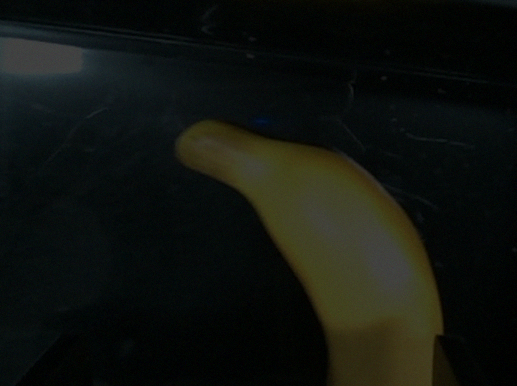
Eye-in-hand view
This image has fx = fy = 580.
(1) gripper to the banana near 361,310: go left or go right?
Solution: Right.
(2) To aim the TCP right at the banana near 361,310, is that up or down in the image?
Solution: It's up.
